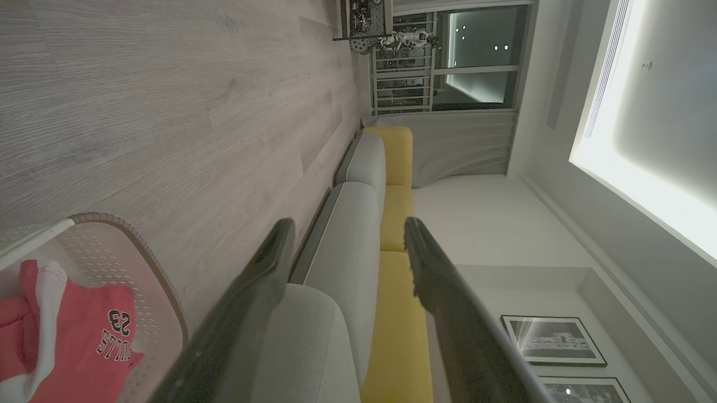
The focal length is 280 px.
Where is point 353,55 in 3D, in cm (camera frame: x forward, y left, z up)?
(308.0, 3.9, 154.6)

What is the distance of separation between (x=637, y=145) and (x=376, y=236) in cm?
268.7

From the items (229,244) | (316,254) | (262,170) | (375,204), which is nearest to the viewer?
(229,244)

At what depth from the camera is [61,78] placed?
0.39 meters

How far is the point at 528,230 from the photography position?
2.98 meters

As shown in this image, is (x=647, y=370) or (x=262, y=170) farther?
(x=647, y=370)

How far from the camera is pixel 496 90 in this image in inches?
149.89

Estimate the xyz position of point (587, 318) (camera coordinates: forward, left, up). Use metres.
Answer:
(2.345, -2.055, -1.133)

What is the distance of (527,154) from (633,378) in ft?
9.38

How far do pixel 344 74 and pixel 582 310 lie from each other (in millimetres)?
3116

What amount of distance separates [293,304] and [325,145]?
4.475 feet

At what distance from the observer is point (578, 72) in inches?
122.97

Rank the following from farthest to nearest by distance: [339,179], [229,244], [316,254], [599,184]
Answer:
[599,184] > [339,179] > [316,254] > [229,244]

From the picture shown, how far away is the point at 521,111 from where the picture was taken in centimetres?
367.0

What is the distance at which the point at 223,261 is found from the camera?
781 mm

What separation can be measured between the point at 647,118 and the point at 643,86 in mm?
302

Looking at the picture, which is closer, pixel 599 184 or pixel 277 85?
pixel 277 85

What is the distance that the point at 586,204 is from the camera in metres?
2.98

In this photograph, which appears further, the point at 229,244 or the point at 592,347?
the point at 592,347

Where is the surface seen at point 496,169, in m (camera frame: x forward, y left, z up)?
(4.000, -2.042, 0.326)

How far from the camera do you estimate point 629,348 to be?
200.0cm

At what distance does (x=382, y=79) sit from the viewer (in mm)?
3778

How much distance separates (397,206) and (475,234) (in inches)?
36.17
